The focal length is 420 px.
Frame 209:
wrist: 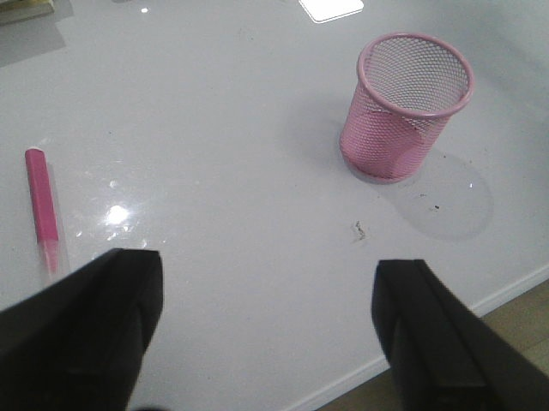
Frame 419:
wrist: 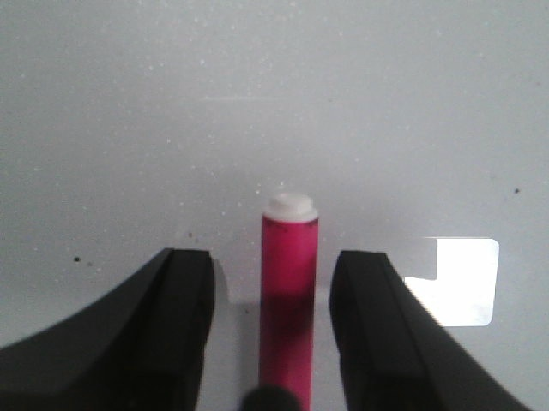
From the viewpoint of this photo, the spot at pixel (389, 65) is 4.7 inches away.
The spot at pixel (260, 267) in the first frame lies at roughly 13.4 inches from the camera.
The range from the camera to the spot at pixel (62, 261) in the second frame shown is 5.1 inches.
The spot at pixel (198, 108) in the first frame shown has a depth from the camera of 16.6 inches.
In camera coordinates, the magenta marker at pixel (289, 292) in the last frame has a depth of 4.6 inches.
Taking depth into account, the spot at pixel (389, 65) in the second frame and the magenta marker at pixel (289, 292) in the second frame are 2.8 inches apart.
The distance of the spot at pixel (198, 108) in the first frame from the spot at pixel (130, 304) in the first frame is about 13.9 inches.
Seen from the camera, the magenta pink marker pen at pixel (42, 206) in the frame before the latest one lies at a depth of 13.8 inches.
